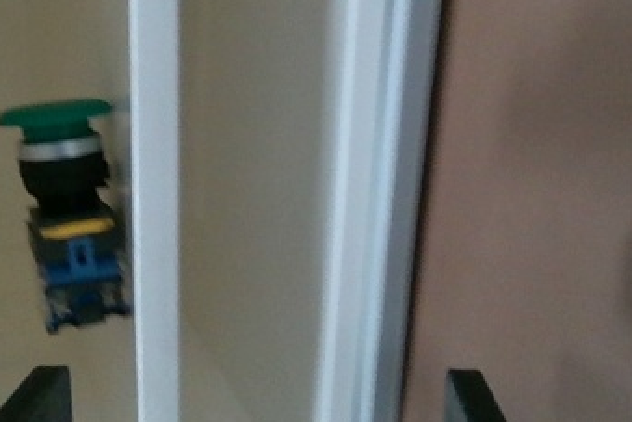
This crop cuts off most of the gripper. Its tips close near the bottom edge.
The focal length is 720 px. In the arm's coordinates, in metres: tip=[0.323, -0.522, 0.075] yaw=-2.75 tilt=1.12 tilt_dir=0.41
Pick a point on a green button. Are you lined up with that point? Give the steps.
Green button: at (64, 211)
Where the gripper would land, going straight down: (530, 349)
Offset right in the picture ≈ -0.119 m
Offset up in the picture ≈ 0.030 m
Picture right, in the arm's axes = (cos(yaw), sin(yaw)) = (cos(-2.75), sin(-2.75)) = (-0.924, -0.382)
Picture up, in the arm's axes = (-sin(yaw), cos(yaw)) = (0.382, -0.924)
Move = offset right × picture right + offset up × picture up = -0.119 × (-0.924, -0.382) + 0.030 × (0.382, -0.924) = (0.121, 0.018) m
Target = tip + move = (0.323, -0.522) + (0.121, 0.018) = (0.444, -0.504) m
Distance to move = √(0.121² + 0.018²) = 0.122 m
Lined up (within 0.02 m)? 0.122 ≥ 0.02, so no
